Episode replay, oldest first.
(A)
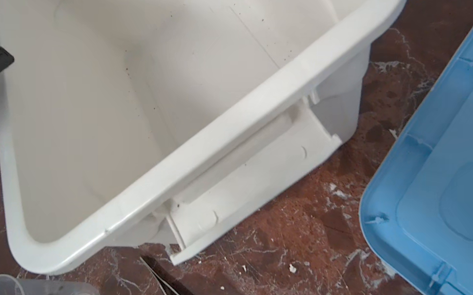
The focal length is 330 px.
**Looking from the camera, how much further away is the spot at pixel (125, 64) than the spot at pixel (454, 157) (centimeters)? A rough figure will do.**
16 cm

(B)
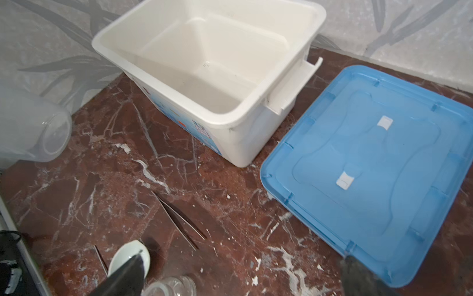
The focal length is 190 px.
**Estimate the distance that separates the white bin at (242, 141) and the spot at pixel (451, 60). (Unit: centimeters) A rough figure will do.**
46 cm

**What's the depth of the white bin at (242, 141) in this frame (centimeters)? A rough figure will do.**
28 cm

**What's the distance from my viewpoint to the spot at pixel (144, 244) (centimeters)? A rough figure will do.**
34 cm

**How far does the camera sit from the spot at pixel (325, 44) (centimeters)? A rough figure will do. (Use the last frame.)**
52 cm

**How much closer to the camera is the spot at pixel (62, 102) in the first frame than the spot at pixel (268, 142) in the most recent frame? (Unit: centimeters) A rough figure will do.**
12 cm

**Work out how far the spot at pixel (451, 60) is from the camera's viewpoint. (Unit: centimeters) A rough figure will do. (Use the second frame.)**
39 cm

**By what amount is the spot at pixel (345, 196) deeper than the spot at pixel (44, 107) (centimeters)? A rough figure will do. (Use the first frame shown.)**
4 cm

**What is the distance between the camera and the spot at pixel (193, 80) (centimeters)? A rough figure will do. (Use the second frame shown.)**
51 cm

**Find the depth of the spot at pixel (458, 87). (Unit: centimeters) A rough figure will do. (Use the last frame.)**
39 cm

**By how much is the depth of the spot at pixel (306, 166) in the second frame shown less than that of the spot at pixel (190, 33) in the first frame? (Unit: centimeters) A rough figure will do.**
6 cm

